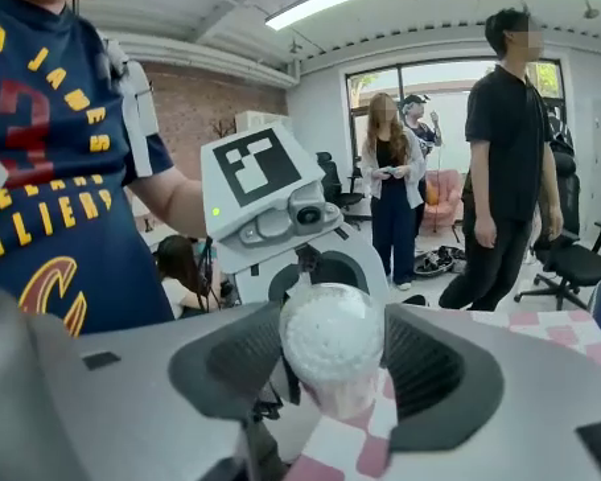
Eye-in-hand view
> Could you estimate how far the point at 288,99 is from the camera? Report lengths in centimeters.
319.6 centimeters
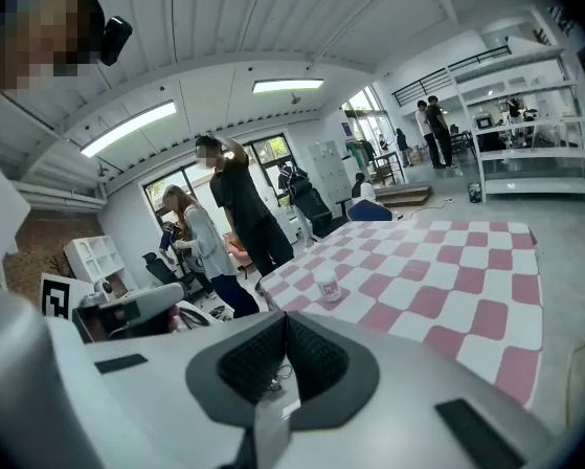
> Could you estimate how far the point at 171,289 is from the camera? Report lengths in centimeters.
19.2 centimeters
